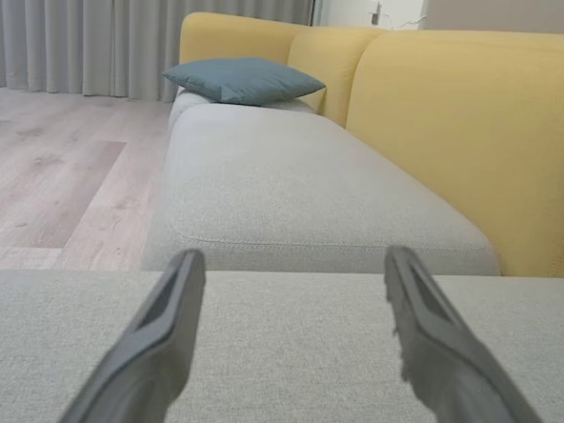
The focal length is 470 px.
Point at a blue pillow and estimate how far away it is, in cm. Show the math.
Location: (251, 81)
Endpoints: (171, 81), (319, 81)
Size in pixels = 319 - 171 = 148 px
Real size ≈ 58.9 cm
Depth = focal length × real size / size in pixels = 470 × 58.9 / 148 = 187.0 cm
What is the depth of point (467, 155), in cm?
94.2
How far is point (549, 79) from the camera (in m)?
0.752
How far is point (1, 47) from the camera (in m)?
3.310
